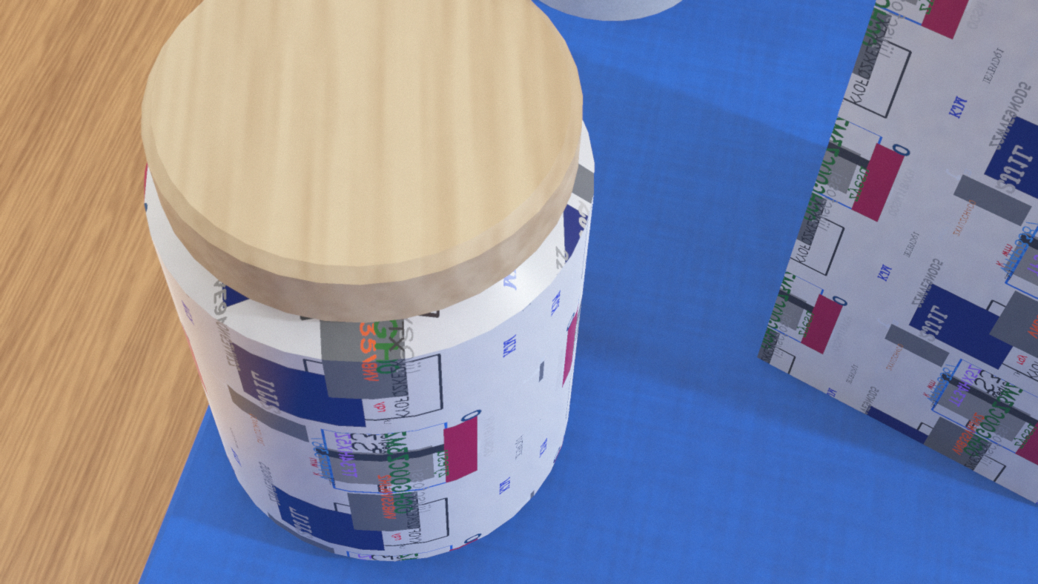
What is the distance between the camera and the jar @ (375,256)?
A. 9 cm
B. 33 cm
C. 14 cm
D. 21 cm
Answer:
D
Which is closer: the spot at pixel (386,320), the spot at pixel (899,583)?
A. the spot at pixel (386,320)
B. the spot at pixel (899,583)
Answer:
A
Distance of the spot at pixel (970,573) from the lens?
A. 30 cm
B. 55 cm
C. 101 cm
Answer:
A
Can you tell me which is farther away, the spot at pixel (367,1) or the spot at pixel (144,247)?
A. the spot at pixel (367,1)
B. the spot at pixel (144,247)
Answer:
B
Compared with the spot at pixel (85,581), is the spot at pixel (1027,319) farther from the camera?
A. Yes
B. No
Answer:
B
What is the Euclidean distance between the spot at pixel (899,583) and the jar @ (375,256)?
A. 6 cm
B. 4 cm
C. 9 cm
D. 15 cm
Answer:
D
